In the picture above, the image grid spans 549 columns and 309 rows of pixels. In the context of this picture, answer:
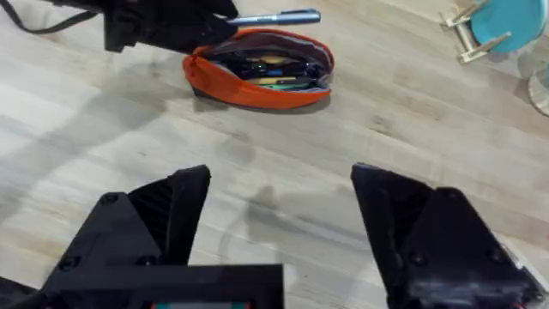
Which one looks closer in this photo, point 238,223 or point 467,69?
point 238,223

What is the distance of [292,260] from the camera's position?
1.624ft

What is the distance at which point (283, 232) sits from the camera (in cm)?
49.9

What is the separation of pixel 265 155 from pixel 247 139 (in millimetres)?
40

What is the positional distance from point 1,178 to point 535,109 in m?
0.89

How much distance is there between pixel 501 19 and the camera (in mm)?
505

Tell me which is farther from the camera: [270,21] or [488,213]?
[488,213]

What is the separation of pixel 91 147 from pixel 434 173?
560mm

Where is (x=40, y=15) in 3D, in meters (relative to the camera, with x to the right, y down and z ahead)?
(-0.392, -0.222, 0.517)

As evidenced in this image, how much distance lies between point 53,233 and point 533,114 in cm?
81.6

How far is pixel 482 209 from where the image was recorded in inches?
20.64

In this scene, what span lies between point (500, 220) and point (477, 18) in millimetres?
345

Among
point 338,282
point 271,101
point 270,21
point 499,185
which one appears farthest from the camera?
point 499,185

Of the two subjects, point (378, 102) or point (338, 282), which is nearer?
point (338, 282)

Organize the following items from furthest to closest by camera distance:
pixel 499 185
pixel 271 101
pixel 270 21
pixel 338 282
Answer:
pixel 499 185 > pixel 338 282 > pixel 271 101 > pixel 270 21

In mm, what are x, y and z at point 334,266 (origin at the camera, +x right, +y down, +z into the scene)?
(89, 185, 498)

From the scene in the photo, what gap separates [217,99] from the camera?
0.52 metres

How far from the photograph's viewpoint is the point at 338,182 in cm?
51.4

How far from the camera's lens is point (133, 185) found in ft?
1.62

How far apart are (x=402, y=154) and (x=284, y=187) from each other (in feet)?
0.68

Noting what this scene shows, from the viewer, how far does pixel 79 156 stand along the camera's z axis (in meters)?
0.49

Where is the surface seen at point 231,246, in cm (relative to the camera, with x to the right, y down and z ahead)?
(-7.4, 15.1, 49.2)

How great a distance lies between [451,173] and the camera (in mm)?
528
